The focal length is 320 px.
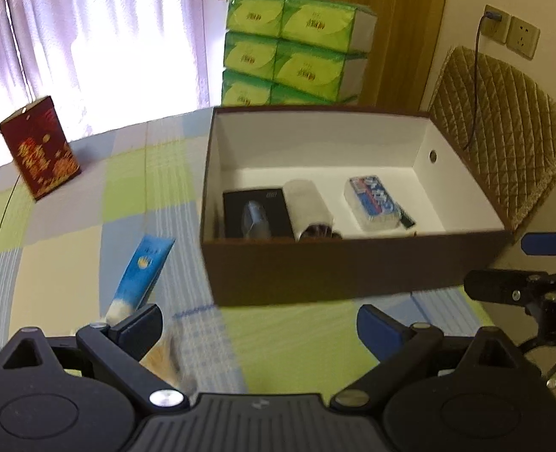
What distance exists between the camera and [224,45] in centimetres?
55.1

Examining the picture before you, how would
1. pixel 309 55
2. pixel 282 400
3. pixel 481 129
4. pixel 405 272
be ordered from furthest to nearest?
pixel 481 129
pixel 309 55
pixel 405 272
pixel 282 400

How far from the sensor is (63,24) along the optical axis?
0.879 meters

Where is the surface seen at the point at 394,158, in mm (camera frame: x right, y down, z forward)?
(197, -114, 505)

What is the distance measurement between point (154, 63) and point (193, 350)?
1.294 m

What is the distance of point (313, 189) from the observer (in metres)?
0.438

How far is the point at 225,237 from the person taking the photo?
0.363 m

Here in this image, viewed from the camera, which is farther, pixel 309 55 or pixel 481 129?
pixel 481 129

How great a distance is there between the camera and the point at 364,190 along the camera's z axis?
0.435 metres

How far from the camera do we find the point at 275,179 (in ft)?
1.592

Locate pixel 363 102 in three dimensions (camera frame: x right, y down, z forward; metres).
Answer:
(0.236, -0.338, 0.803)

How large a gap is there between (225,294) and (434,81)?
880mm

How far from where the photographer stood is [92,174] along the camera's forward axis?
48.3 cm

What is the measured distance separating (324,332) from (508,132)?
65.5 centimetres

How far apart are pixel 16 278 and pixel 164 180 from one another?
0.280 meters

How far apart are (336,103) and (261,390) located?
16.73 inches

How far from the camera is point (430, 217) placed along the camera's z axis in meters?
0.450

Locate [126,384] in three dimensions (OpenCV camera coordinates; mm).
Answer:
(-35, 37, 61)

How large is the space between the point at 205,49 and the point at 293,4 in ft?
3.150

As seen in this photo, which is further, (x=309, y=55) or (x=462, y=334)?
(x=309, y=55)

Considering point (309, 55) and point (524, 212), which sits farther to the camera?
point (524, 212)

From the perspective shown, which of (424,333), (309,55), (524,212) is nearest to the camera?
(424,333)

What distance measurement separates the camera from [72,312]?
1.035ft
